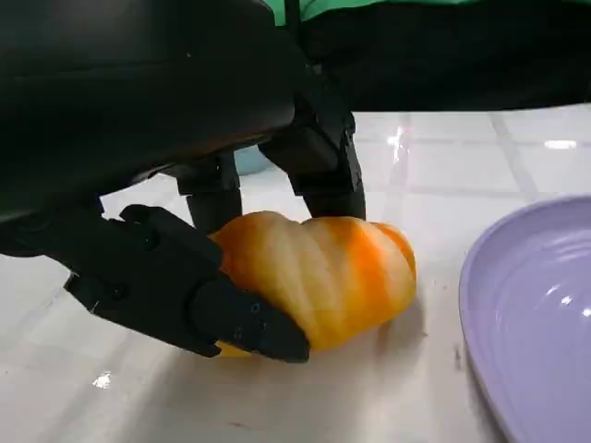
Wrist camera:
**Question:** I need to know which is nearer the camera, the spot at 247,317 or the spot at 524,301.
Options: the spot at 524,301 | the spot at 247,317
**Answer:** the spot at 247,317

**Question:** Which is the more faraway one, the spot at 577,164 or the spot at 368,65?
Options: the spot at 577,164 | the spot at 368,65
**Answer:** the spot at 368,65

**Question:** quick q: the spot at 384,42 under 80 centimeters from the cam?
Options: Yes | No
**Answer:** Yes

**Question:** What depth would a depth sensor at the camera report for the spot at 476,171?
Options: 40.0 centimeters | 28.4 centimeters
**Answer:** 28.4 centimeters

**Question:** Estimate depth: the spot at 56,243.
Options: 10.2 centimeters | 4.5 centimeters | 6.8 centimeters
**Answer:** 6.8 centimeters

